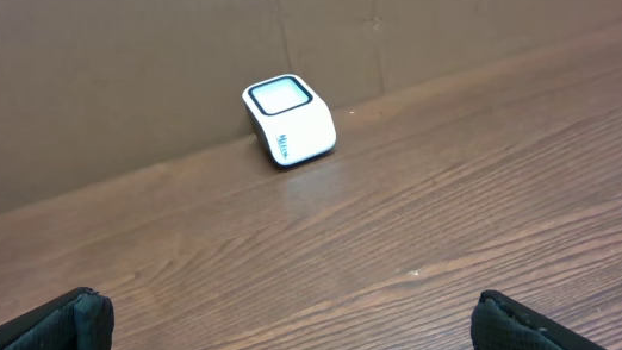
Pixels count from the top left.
Looking at this photo, is the spot at pixel 104,339 farther from the camera than the spot at pixel 480,82? Return JSON.
=> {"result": false}
distance from the spot at pixel 347,125 to the spot at pixel 489,191 (cm)? Return JSON.
=> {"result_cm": 24.8}
From this vantage point, how far off is the spot at pixel 560,47 (cm)? Return JSON.
=> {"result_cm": 69.2}
What's the distance between the spot at pixel 279,160 and the spot at pixel 104,339 (cm)? Return JSON.
=> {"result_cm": 40.3}
Let me know the depth of the spot at pixel 489,191. Use cm. Return JSON.
=> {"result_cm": 39.5}
How far is the spot at pixel 480,82 from the spot at pixel 378,75 (cm)? Return JSON.
=> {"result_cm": 16.2}
Find the depth of the spot at pixel 378,75. Use cm. Return JSON.
=> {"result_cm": 65.9}
